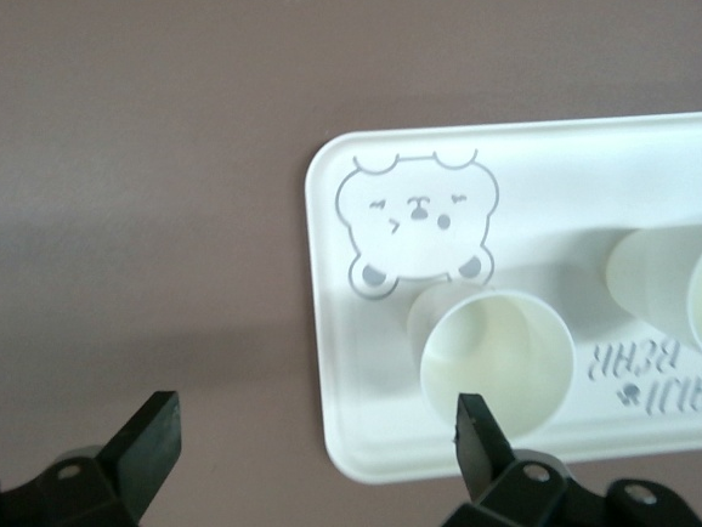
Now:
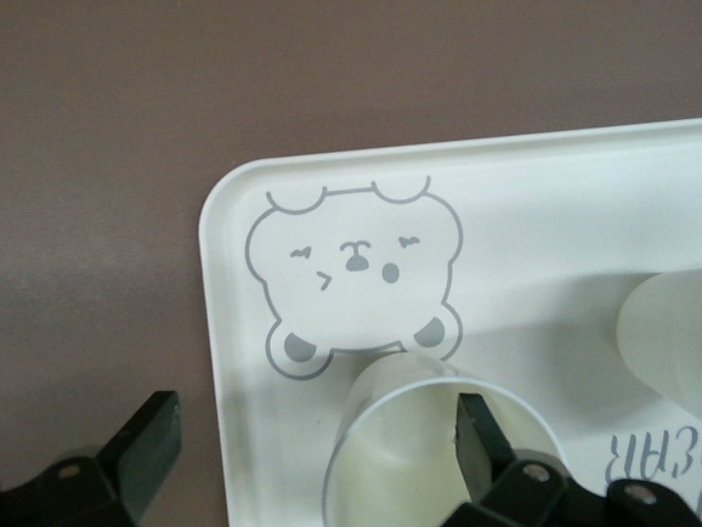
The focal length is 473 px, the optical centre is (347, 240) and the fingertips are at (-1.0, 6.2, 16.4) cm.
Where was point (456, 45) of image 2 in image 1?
[503, 45]
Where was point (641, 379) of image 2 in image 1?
[621, 305]
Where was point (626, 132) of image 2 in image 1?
[626, 122]
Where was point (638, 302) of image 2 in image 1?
[623, 250]
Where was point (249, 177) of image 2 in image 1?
[341, 146]
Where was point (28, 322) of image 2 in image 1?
[165, 251]
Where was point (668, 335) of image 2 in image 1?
[643, 274]
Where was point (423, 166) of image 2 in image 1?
[472, 141]
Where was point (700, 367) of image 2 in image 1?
[663, 293]
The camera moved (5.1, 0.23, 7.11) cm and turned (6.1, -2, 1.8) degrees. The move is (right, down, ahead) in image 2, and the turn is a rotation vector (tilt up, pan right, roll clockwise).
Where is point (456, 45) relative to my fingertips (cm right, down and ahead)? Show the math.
Same point in image 1: (503, 45)
Lens distortion: small
Without the rotation = (503, 45) rotated by (-6.1, 2, -1.8) degrees = (510, 95)
Parallax in x = 510 − 456 = 54 px
Pixels from centre = 510 − 347 = 163 px
Depth = (focal length × move right − pixels from centre × move ahead) ÷ parallax = (473 × 5.1 − 163 × 7.11) ÷ 54 = (2412.3 − 1158.93) ÷ 54 = 1253.37 ÷ 54 = 23.2 cm
Right of the camera = (x − centre x) × depth ÷ focal length = (456 − 347) × 23.2 ÷ 473 = 5.3 cm
Down from the camera = (y − centre y) × depth ÷ focal length = (45 − 240) × 23.2 ÷ 473 = -9.6 cm
Offset = (right, down, depth) − fingertips = (5.3, -9.6, 23.2) − (-1.0, 6.2, 16.4) = (6.3, -15.8, 6.8) cm
Between the fingers? no
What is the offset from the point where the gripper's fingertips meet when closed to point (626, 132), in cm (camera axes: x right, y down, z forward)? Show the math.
Same point in image 1: (626, 122)
Lens distortion: small, but the parallax is too slight for a reliable depth
Depth by eye ≈ 22.3 cm
Right of the camera ≈ 13.3 cm
Down from the camera ≈ -5.2 cm
Offset = (right, down, depth) − fingertips = (13.3, -5.2, 22.3) − (-1.0, 6.2, 16.4) = (14.3, -11.4, 5.9) cm
Between the fingers? no
